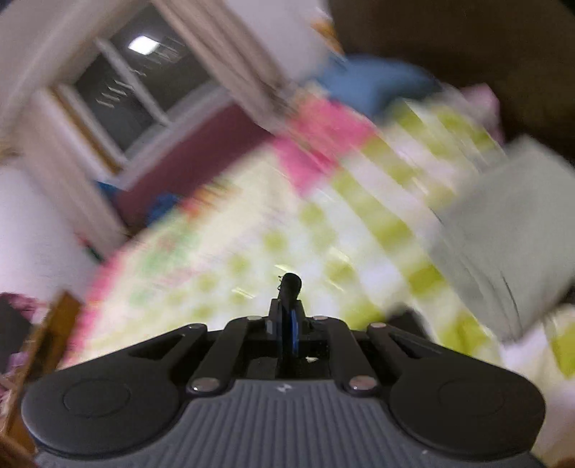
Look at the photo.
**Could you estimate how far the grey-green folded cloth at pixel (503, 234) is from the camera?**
0.222 meters

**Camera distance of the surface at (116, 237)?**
2.314 meters

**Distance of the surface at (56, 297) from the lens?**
1.374 meters

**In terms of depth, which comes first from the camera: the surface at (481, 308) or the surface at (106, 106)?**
the surface at (481, 308)

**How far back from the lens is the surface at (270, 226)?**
0.656 meters

